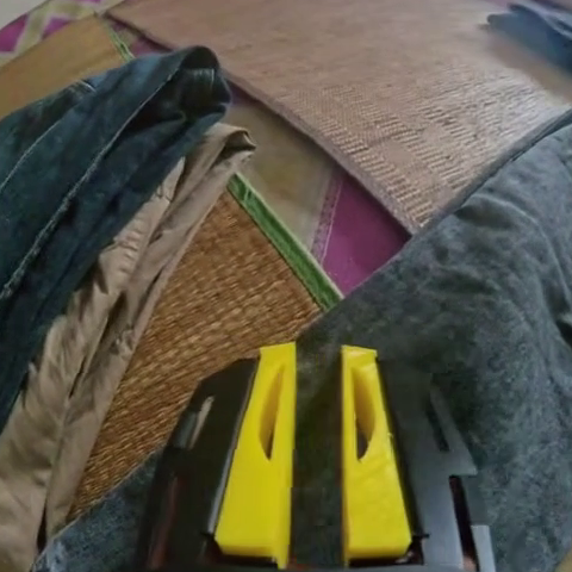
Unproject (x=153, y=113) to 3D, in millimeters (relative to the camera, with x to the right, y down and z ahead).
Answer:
(-107, -141, 248)

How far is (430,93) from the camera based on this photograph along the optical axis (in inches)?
15.38

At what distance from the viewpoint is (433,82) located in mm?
408

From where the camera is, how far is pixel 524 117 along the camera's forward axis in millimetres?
364

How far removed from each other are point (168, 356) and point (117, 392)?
0.046m

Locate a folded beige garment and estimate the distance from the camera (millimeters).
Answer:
(100, 322), 216 millimeters

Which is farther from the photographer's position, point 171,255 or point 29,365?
point 171,255

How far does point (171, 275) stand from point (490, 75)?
0.552 meters

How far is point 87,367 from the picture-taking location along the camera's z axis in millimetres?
209

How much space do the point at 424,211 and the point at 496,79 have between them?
1.207 ft

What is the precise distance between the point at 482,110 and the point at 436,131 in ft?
0.349

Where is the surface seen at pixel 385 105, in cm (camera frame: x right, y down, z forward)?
(11.3, -22.2, 37.3)

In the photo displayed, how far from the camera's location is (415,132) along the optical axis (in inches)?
13.40

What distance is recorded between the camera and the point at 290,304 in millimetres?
231

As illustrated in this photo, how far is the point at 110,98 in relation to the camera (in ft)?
0.772

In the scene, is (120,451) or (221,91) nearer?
(120,451)

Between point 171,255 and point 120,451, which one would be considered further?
point 171,255

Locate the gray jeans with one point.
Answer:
(530,287)

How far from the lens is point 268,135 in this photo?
0.363 metres
